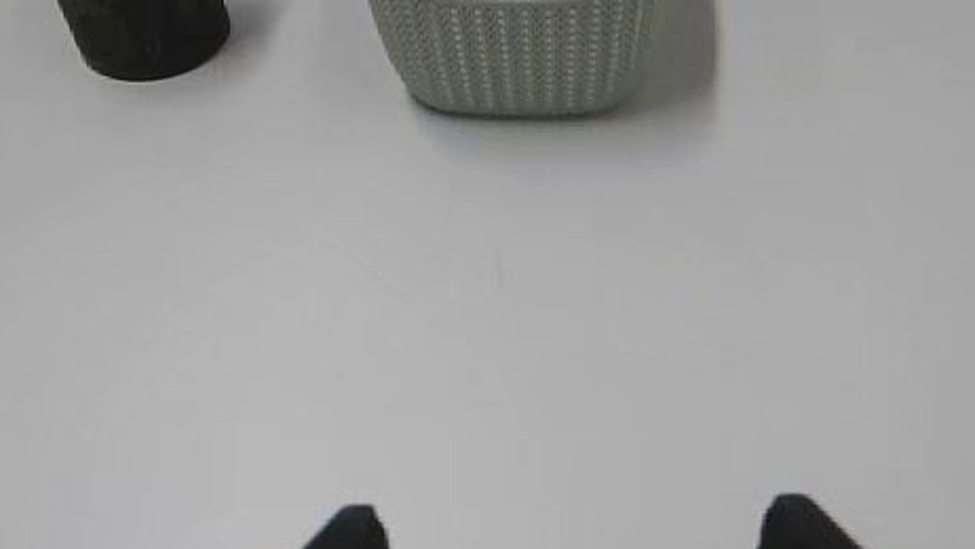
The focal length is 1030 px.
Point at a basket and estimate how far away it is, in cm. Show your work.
Position in the image: (473, 47)
Edges: (372, 7), (661, 7)
Size in the image = 661 - 372 = 289 px
Physical size ≈ 13.0 cm
Distance from the camera = focal length × physical size / size in the image = 1030 × 13.0 / 289 = 46.3 cm
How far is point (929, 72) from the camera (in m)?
0.531
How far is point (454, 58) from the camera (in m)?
0.475
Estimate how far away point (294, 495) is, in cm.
38.4
